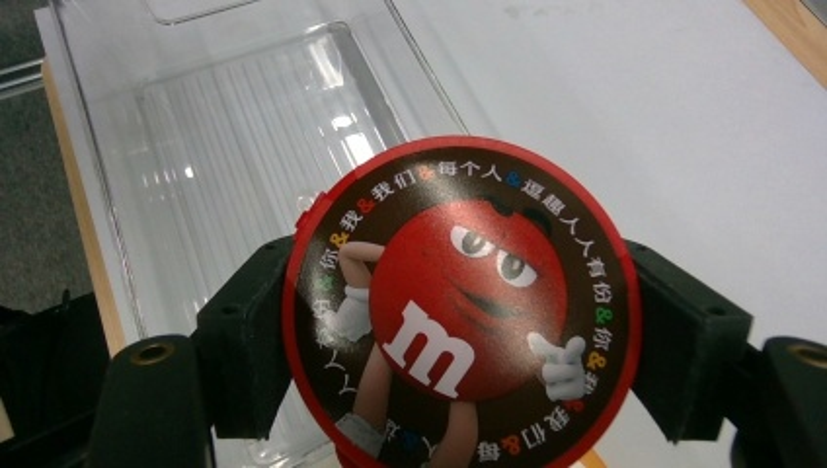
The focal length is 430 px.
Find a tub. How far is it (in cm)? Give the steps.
Pixel: (459, 312)
Edge pixels: (283, 302), (638, 302)
Size in pixels = 638 - 283 = 355 px
Actual size: about 5.8 cm
Distance = focal length * actual size / size in pixels = 430 * 5.8 / 355 = 7.0 cm
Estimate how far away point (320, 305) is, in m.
0.068
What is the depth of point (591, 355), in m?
0.066
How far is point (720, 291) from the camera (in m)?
0.254
